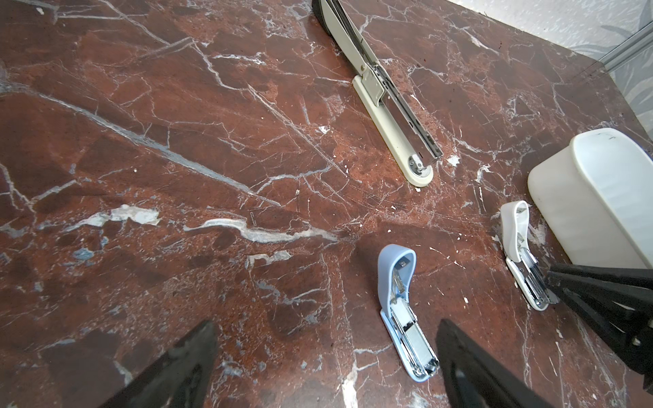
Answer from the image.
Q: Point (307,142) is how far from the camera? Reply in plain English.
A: Measured from the camera, point (307,142) is 0.242 meters away.
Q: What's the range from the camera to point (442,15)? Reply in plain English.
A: Seen from the camera, point (442,15) lies at a depth of 0.433 meters.
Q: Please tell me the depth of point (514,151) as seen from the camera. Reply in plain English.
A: The picture puts point (514,151) at a depth of 0.339 meters.
